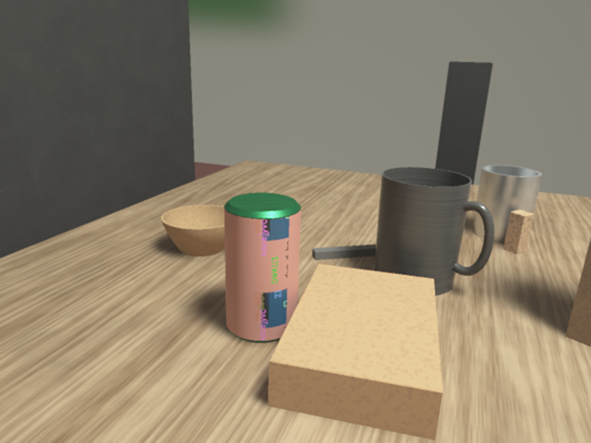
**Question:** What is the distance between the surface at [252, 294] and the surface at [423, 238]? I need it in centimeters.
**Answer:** approx. 20 centimetres

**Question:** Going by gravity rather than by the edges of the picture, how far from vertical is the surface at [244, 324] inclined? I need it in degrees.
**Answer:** approx. 0 deg

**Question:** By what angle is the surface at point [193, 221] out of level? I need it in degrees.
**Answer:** approx. 64 deg

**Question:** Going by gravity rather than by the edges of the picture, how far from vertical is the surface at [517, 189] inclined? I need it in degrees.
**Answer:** approx. 0 deg

